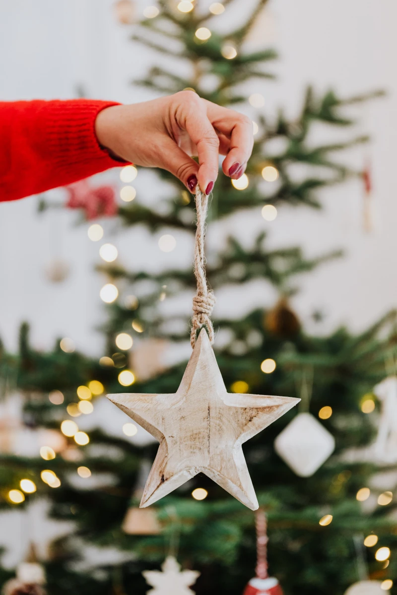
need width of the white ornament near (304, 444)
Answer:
0.080 metres.
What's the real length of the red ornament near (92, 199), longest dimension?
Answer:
0.082 metres.
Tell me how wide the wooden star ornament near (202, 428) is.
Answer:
0.145 metres.
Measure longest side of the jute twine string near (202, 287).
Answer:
0.128 metres.
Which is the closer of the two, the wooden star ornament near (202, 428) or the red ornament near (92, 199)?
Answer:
The wooden star ornament.
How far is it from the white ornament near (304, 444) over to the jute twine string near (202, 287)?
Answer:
0.457 metres.
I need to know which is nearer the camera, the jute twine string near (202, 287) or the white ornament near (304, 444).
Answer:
The jute twine string.
